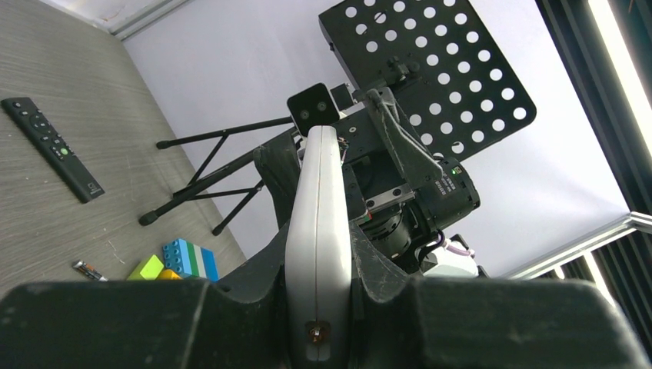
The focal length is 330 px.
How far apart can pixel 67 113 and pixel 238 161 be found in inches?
10.44

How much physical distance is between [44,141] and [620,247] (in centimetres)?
342.3

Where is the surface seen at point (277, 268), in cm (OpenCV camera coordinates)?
(-1.3, 2.3, 9.0)

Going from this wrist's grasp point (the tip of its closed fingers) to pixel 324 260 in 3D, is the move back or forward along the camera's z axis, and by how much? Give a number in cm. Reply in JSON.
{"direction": "back", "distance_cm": 6.7}

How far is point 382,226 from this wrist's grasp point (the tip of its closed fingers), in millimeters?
136

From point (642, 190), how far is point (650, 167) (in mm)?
241

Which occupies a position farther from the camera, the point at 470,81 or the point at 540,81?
the point at 540,81

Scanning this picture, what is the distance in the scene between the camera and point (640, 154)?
7.318ft

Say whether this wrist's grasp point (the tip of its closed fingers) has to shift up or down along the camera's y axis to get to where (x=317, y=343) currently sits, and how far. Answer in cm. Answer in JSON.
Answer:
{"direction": "down", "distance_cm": 2.1}

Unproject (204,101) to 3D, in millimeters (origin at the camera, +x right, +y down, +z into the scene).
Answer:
(-306, -212, 832)

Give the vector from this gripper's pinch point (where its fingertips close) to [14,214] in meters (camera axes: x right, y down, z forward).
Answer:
(-0.330, 0.012, 0.203)

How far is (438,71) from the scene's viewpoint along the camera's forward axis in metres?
0.641

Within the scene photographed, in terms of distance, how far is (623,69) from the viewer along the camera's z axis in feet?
6.668

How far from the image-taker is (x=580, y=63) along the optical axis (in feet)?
7.459

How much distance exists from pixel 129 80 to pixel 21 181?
437 millimetres

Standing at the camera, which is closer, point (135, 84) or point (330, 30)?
point (330, 30)

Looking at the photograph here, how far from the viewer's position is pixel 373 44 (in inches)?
26.01

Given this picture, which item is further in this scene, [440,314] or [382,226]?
[382,226]

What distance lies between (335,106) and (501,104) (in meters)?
0.457

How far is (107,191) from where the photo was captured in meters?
0.501

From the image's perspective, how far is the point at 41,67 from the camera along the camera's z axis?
0.497 meters

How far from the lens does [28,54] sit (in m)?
0.487

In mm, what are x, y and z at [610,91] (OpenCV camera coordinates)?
(1902, -624, 2195)

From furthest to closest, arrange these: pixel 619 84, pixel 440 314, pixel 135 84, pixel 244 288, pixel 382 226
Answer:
pixel 619 84, pixel 135 84, pixel 382 226, pixel 244 288, pixel 440 314

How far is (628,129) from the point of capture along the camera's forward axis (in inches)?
87.41

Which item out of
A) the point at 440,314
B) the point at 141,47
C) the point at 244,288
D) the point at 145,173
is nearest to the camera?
the point at 440,314

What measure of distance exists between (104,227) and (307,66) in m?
0.578
